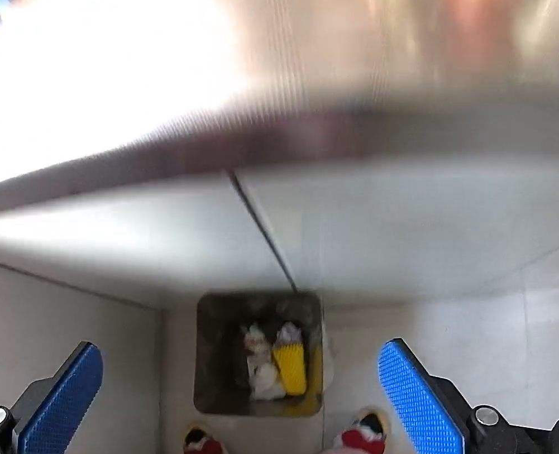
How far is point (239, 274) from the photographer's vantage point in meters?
0.428

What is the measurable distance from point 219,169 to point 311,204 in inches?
4.74

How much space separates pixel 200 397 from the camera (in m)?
0.481

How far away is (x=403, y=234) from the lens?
293mm

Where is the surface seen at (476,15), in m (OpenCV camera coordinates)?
(0.080, -0.084, 0.100)

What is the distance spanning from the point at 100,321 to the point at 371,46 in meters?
0.658

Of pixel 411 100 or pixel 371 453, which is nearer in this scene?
pixel 411 100

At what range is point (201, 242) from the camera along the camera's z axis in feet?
0.960

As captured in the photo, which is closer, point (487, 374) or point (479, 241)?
point (479, 241)

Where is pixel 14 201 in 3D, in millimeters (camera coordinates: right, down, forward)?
(-114, -13, 117)

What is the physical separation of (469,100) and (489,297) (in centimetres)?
90.1

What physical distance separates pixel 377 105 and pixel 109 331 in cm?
68.0

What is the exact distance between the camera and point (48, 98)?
0.116m

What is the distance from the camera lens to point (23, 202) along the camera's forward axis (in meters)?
0.119

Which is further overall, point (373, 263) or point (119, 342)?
point (119, 342)

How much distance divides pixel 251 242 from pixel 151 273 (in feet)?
0.599

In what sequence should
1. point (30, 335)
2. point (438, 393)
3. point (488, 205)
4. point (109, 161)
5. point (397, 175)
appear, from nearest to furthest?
point (438, 393) → point (109, 161) → point (397, 175) → point (488, 205) → point (30, 335)

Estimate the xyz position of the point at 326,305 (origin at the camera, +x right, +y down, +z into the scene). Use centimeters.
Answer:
(12.0, 19.1, 83.1)

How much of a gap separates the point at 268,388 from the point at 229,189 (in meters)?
0.520

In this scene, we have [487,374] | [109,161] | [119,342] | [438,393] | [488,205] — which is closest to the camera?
[438,393]

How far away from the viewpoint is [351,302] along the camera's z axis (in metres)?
0.788

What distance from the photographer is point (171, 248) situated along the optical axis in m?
0.311

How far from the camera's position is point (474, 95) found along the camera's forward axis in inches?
3.47
